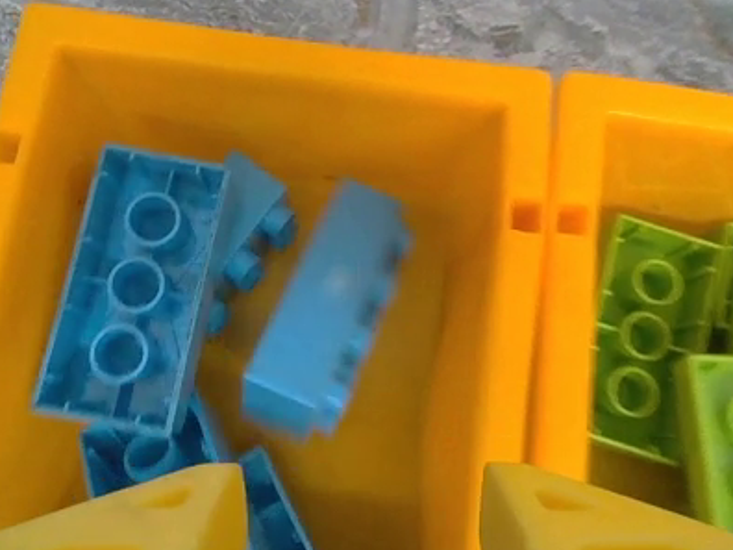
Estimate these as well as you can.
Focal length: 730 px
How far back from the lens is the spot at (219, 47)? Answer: 159 mm
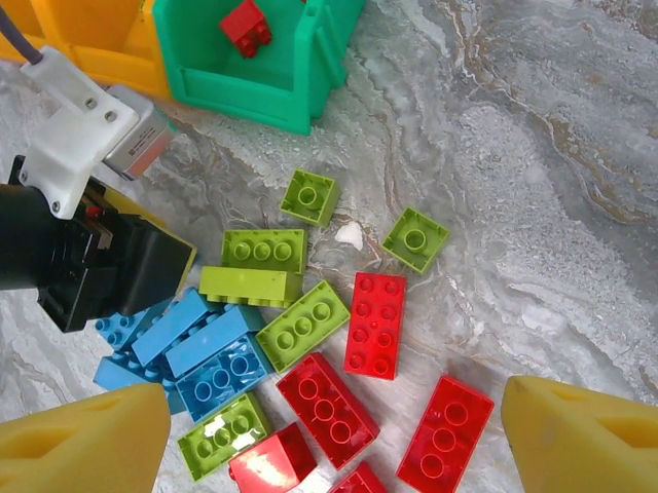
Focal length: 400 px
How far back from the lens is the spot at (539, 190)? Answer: 257 mm
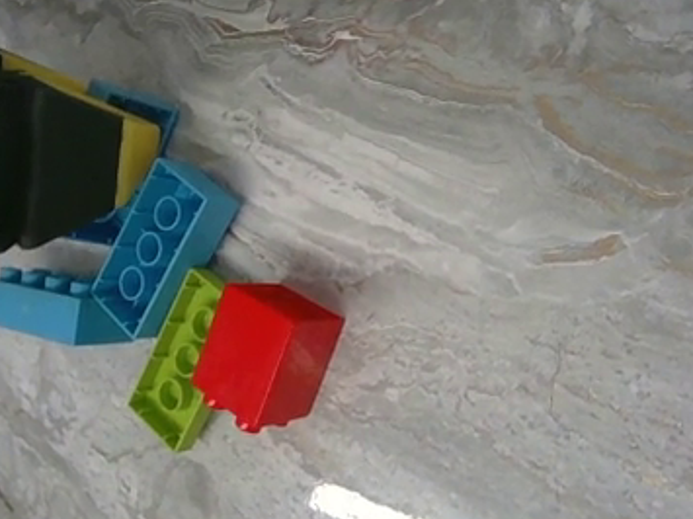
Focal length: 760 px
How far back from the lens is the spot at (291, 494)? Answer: 279 mm
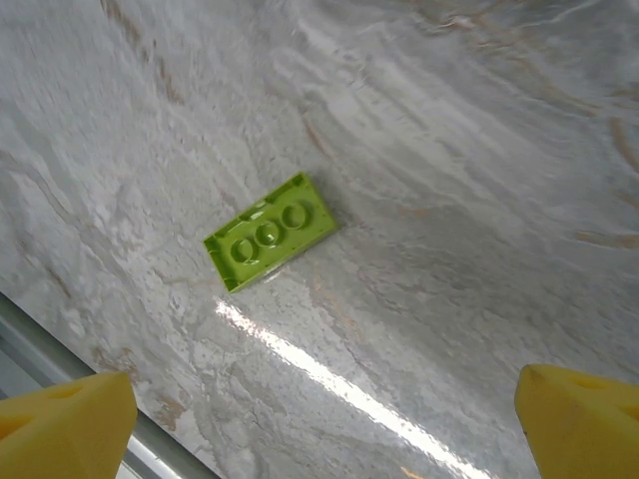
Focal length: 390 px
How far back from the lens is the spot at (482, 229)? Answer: 172 mm
